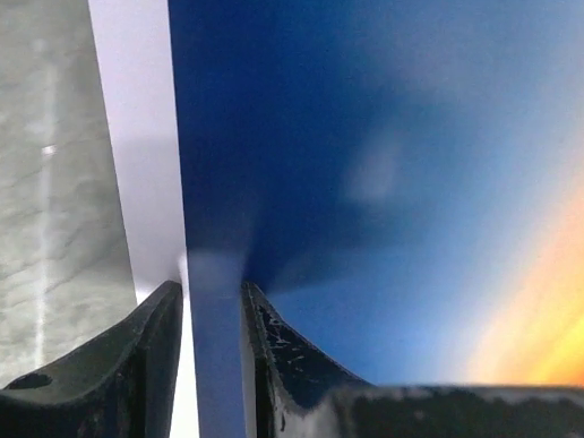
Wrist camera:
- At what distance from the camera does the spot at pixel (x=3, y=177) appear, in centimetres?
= 11.4
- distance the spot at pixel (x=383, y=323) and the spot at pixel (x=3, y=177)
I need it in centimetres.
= 12.2
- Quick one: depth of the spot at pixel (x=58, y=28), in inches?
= 3.8
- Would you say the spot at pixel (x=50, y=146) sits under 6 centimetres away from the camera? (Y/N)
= N
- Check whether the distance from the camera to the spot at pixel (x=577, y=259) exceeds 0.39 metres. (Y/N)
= N
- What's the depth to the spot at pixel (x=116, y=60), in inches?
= 4.1
